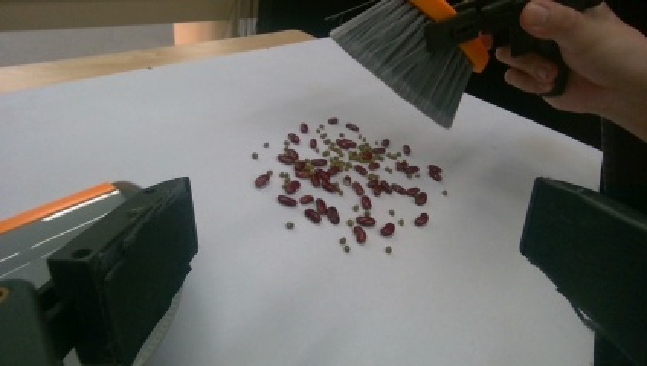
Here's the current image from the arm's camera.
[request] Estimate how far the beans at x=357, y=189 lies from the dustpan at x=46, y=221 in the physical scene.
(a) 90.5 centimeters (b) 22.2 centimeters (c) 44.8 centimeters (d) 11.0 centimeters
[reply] b
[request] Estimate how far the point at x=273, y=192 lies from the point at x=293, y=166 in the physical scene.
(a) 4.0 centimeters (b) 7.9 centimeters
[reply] a
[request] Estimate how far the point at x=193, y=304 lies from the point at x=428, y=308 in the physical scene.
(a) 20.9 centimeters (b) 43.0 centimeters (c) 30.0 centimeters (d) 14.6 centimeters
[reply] d
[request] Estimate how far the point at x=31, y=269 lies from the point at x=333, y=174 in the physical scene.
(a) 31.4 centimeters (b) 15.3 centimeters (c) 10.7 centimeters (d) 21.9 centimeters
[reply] d
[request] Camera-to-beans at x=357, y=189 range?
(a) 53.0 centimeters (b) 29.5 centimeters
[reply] b
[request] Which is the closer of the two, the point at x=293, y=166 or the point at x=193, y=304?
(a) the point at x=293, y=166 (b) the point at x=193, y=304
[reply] b
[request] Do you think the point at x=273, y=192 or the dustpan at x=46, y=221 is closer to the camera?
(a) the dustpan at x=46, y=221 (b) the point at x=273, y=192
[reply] a
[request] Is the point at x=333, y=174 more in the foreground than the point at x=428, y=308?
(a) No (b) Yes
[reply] a
